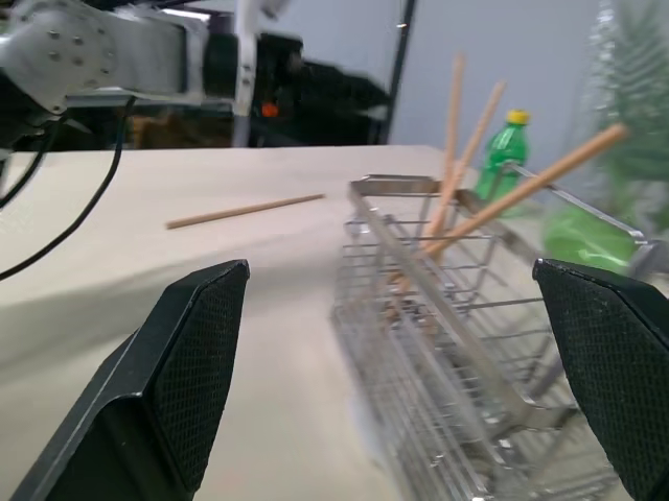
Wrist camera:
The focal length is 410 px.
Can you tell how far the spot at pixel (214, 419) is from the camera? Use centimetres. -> 7.7 cm
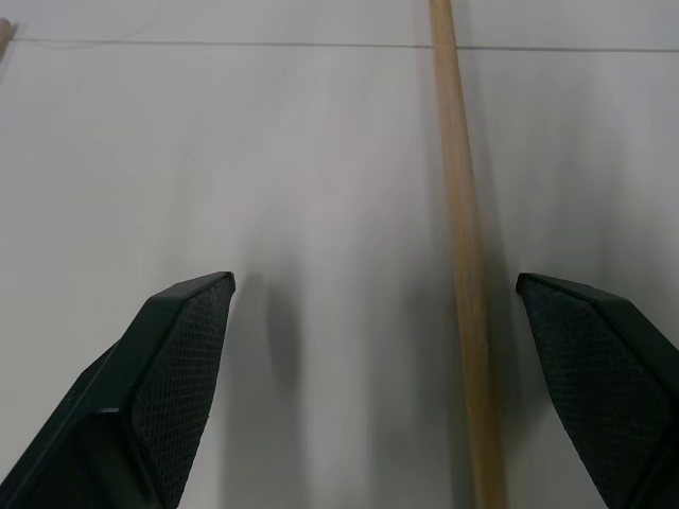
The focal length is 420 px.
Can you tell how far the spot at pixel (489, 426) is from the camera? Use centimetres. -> 9.1 cm
